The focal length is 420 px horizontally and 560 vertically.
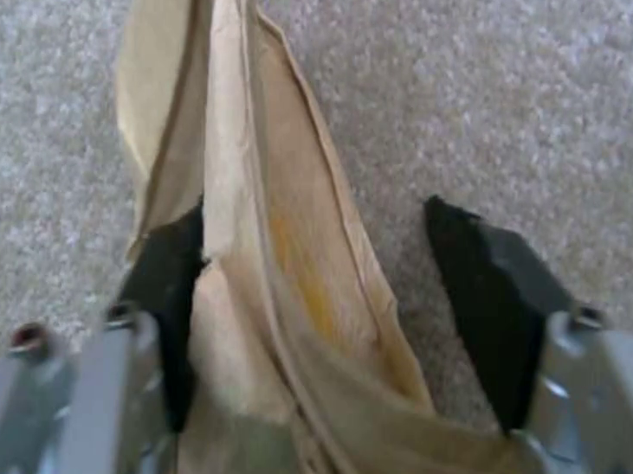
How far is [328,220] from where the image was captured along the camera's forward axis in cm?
13.0

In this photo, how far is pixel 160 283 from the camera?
0.301 ft

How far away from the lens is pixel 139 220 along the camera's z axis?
0.442ft

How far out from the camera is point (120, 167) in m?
0.14

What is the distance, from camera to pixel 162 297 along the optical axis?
8.8 centimetres

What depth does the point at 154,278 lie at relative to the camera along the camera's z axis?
0.09 m

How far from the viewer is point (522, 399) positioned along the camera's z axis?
9.1cm

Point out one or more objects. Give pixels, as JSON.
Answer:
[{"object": "crumpled tan paper bag", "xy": [256, 262]}]
